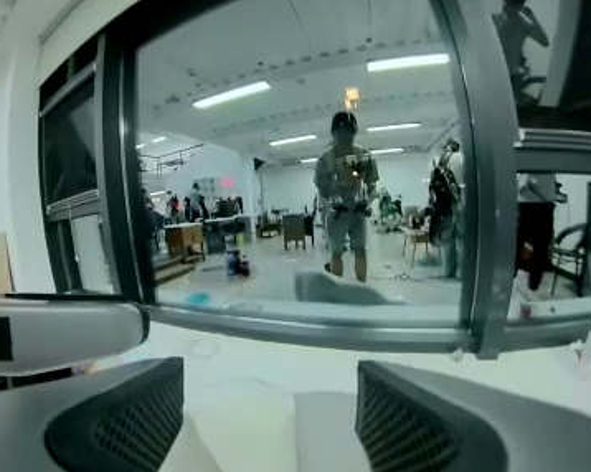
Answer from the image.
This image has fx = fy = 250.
(1) farther from camera: the point at [91, 71] or the point at [142, 354]?
Solution: the point at [91, 71]
(2) If you measured straight from the point at [159, 324] to the point at [243, 276] with a ruler, what would you get?
Solution: 73.7 cm
(3) Let me know the depth of the point at [243, 276].
Solution: 175.2 cm
